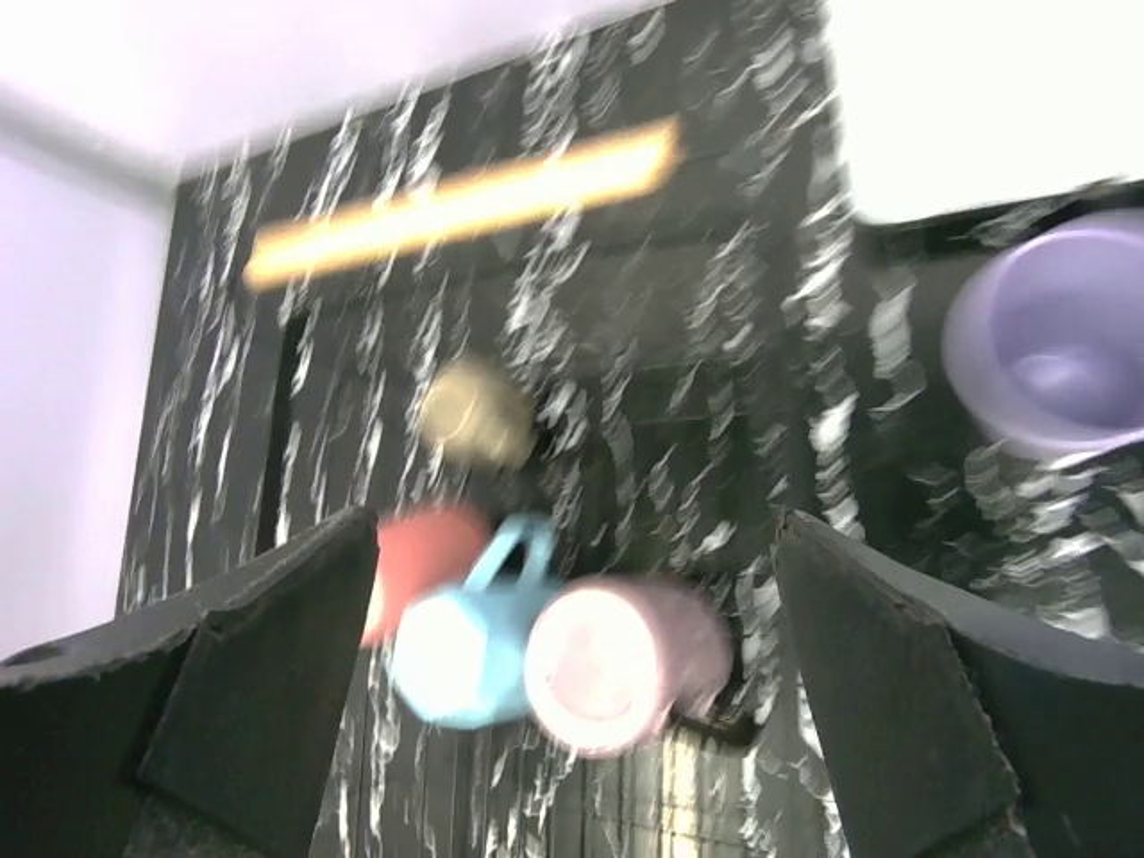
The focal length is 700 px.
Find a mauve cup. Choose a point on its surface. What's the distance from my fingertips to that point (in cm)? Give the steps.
Where the fingertips would meet: at (570, 528), depth ≈ 14.9 cm
Mauve cup: at (630, 653), depth ≈ 34.4 cm
Ahead = object depth - fingertip depth = 34.4 - 14.9 = 19.5 cm
Right of the fingertips ≈ 2.7 cm
Down from the fingertips ≈ 8.7 cm
Total distance = √(ahead² + right² + down²) = √(19.5² + 2.7² + 8.7²) = 21.5 cm
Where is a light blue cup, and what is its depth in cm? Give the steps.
Position in the image: (462, 635)
Edge pixels: (415, 602), (529, 631)
Size in the image = √((529 - 415)² + (631 - 602)²) = 118 px
Real size ≈ 6.5 cm
Depth = focal length · real size / size in the image = 700 · 6.5 / 118 = 38.6 cm
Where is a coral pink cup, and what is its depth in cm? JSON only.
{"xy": [431, 546], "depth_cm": 44.8}
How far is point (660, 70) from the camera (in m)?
0.527
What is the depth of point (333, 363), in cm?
63.6
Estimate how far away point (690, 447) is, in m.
0.464
